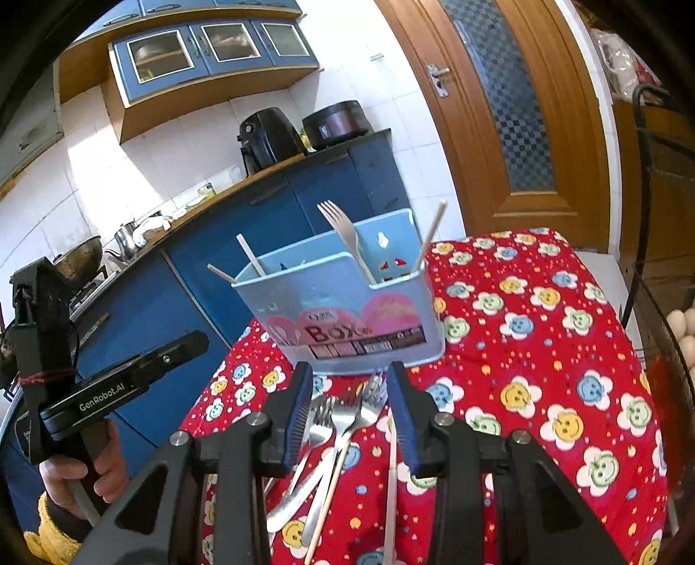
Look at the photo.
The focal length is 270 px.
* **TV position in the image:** can't see any TV
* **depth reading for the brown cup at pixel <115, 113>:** no brown cup visible
